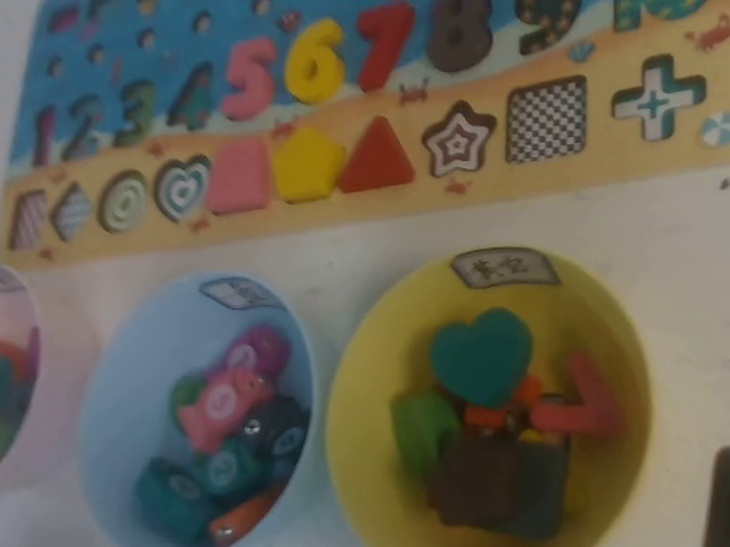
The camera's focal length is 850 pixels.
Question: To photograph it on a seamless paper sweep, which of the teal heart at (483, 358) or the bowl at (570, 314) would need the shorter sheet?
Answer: the teal heart

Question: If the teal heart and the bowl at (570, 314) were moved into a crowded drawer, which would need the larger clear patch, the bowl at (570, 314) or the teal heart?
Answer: the bowl

